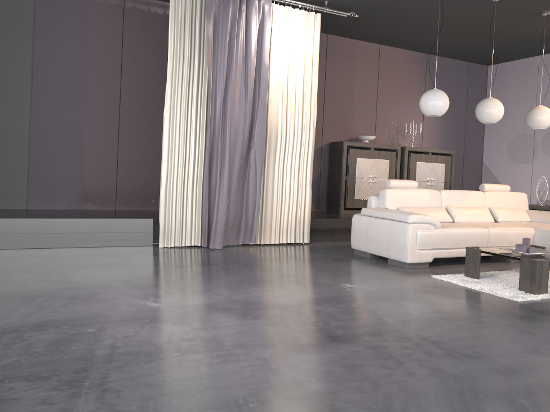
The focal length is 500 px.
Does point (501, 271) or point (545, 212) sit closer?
point (501, 271)

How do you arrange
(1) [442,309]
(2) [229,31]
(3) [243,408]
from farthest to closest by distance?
(2) [229,31], (1) [442,309], (3) [243,408]

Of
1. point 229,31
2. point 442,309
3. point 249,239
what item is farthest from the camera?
point 249,239

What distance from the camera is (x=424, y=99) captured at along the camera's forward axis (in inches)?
208

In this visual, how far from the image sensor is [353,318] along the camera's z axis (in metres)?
3.09

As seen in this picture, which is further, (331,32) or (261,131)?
(331,32)

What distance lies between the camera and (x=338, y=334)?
278cm

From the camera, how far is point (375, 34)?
7.33 meters

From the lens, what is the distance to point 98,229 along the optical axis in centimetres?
522

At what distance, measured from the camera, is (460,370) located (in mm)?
2356

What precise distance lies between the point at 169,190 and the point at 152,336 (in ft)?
9.70

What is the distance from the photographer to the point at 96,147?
240 inches

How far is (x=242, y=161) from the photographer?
564 cm

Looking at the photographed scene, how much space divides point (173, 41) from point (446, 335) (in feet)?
13.1

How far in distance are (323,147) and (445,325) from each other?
481cm

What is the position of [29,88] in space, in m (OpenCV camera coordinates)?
(-2.86, -1.37, 5.71)

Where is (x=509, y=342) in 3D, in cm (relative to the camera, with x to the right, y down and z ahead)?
(129, 75, 280)

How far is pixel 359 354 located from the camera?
8.14ft

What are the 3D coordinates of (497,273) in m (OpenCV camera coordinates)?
(2.10, 0.64, 4.78)

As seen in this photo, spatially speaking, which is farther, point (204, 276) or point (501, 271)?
point (501, 271)

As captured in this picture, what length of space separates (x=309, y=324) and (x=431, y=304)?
42.6 inches

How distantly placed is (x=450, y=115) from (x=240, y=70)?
15.6 ft

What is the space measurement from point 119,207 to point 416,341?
14.8 ft
